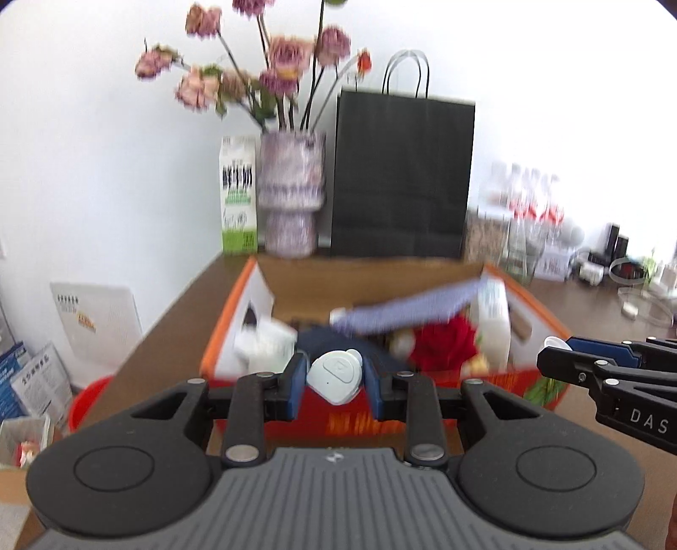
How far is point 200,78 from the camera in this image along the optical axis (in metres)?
0.38

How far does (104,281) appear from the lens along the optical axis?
2.550 feet

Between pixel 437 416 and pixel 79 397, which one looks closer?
pixel 437 416

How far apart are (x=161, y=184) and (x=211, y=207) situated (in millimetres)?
152

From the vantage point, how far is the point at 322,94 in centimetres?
56.9

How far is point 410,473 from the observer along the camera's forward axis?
0.05 m

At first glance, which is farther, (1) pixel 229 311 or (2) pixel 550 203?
(2) pixel 550 203

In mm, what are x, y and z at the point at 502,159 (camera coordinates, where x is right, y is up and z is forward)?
(386, 286, 622)

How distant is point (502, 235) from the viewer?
1.925 feet

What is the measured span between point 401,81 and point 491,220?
1.127ft

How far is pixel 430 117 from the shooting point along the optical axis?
507 millimetres

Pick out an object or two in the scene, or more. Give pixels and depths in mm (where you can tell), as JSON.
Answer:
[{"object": "red cardboard box", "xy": [219, 329], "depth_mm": 245}, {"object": "black paper bag", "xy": [402, 173], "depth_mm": 550}, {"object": "red bin", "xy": [89, 402]}, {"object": "purple cloth", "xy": [405, 308]}, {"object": "milk carton", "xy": [238, 199], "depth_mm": 585}]

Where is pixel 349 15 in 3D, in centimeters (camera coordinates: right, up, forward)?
(2.9, 57.4, 49.9)

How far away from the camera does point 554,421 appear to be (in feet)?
0.20

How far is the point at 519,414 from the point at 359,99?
0.57m

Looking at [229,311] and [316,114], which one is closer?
[229,311]

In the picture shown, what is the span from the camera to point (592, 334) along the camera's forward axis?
0.38 meters

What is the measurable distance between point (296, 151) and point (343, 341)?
0.38 m
